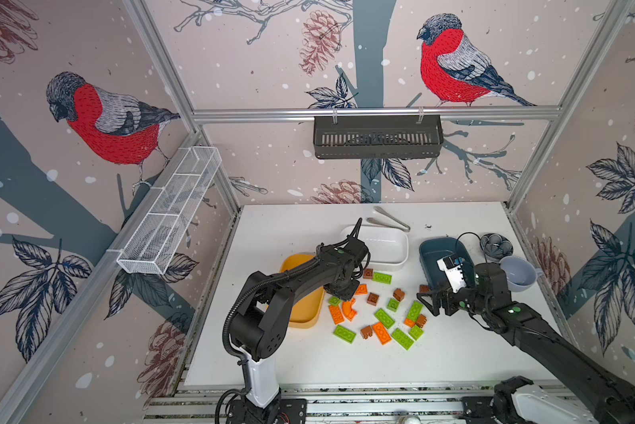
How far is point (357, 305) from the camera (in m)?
0.952
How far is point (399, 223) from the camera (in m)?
1.195
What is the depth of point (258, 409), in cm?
62.4
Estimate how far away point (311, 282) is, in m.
0.593
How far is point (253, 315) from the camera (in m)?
0.513
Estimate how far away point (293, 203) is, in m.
1.283
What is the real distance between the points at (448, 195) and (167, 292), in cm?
110.5
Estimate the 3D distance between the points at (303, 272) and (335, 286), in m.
0.236
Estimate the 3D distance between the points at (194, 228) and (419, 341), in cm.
84.1
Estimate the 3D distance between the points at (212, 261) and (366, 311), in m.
0.637
